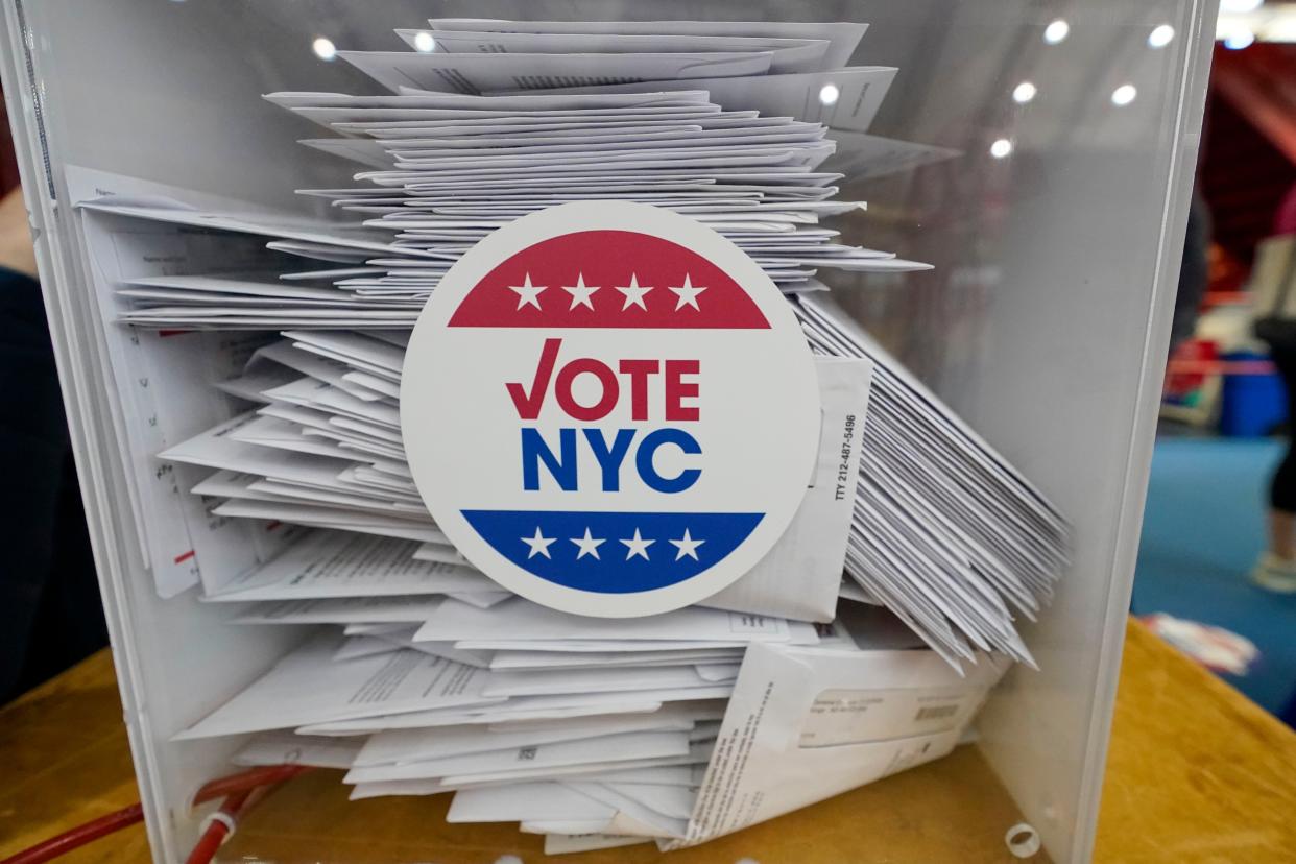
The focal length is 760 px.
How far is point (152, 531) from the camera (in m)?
0.383
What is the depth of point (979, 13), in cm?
34.1
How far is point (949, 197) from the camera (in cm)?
41.3
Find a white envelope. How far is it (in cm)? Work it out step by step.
Position in the image: (829, 728)
Opposite edges: (665, 847), (1002, 661)
Apparent size = sqrt((1002 - 665)^2 + (847 - 661)^2) = 385 px
True size: about 20.0 cm
Distance from the camera = focal length * true size / apparent size = 760 * 20.0 / 385 = 39.5 cm
